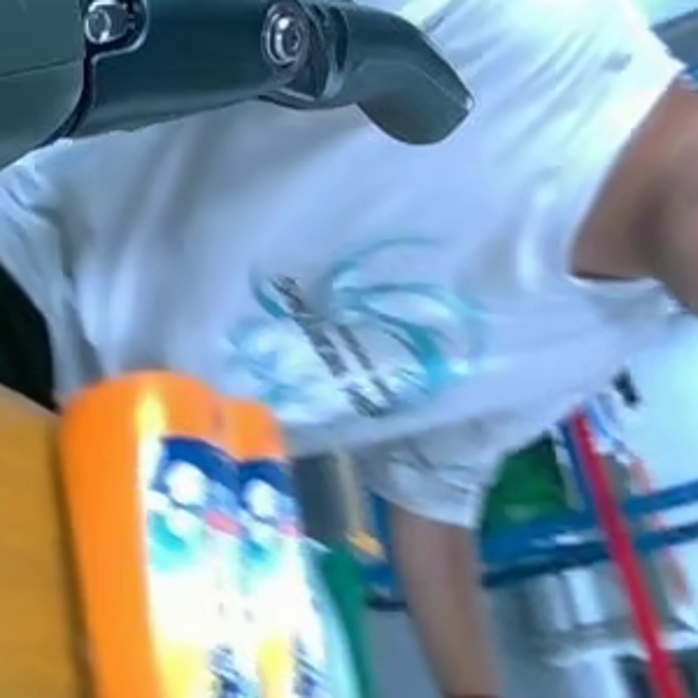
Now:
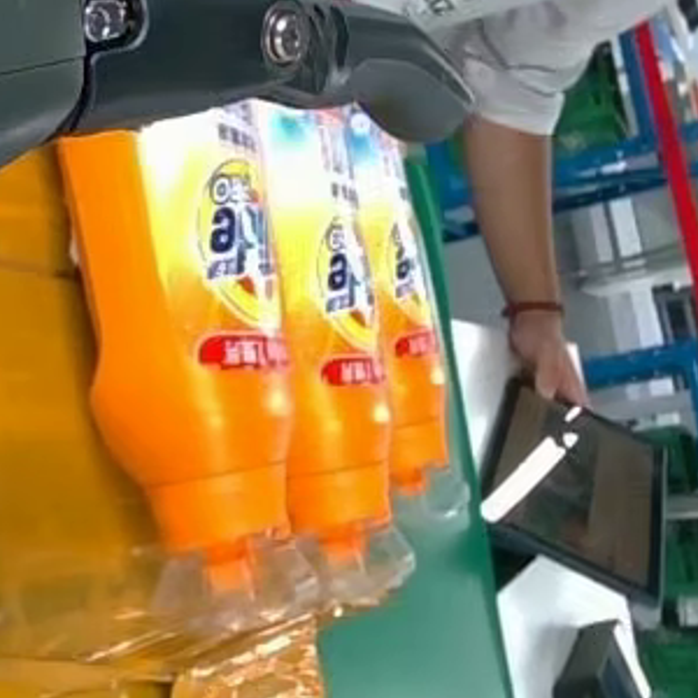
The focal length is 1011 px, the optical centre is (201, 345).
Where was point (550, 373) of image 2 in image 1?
out of view
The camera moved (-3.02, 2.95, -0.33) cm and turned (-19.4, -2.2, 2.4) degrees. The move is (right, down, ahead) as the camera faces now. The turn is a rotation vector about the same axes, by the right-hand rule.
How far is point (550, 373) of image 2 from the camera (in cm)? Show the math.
In image 1: out of view, so can't triangulate
Depth ≈ 93.0 cm
